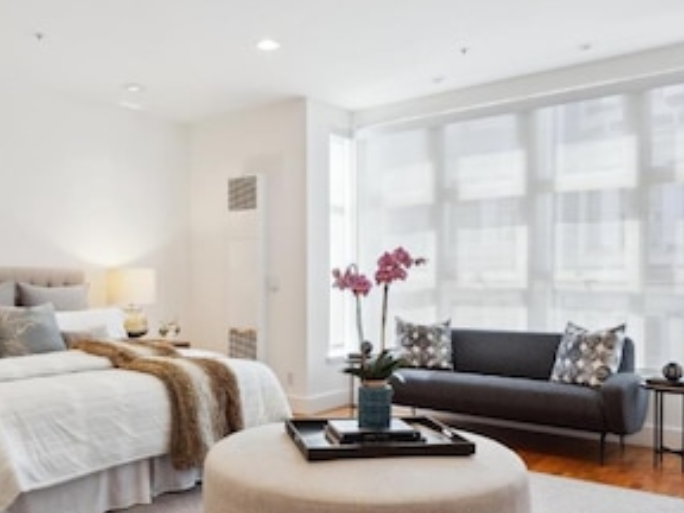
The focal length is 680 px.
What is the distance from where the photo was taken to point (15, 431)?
2.64m

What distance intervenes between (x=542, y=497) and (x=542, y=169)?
272cm

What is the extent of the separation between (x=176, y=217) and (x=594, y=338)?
3.74 metres

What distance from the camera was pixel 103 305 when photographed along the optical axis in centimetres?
557

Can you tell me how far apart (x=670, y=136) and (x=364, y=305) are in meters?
2.73

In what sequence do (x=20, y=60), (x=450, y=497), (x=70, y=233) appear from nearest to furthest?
(x=450, y=497)
(x=20, y=60)
(x=70, y=233)

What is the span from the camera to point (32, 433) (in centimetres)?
269

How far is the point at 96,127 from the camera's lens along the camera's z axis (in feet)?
18.6

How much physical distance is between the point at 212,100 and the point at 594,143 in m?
3.00

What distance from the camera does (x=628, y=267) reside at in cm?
510

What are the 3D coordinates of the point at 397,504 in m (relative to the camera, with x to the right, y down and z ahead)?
(0.16, 0.75, 2.04)

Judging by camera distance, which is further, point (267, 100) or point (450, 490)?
point (267, 100)

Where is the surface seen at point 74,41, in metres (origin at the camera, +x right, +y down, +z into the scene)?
(-1.71, -1.36, 4.26)

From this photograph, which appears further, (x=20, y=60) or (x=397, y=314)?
(x=397, y=314)

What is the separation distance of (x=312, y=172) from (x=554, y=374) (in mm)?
2500

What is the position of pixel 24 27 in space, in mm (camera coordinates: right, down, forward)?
(-1923, -1377, 4006)

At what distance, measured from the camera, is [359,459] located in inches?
95.3

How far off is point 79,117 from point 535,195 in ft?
12.2

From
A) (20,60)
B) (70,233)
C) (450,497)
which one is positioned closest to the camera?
(450,497)

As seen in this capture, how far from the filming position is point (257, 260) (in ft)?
19.3

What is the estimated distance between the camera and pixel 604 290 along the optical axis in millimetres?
5180

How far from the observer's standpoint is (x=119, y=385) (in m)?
3.15
